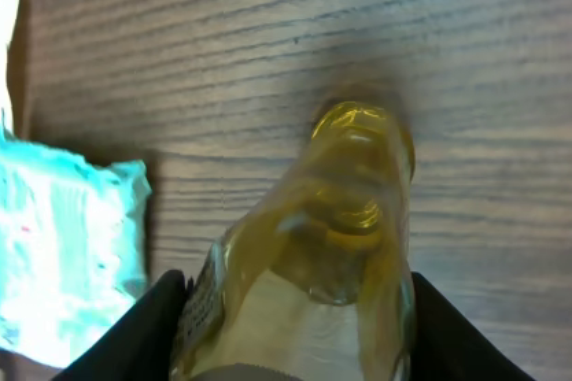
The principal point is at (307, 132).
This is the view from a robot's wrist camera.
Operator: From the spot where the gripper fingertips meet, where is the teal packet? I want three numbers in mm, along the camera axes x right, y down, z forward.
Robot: (-101, -5, 90)
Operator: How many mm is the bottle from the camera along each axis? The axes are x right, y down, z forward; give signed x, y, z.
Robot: (-1, 25, 64)
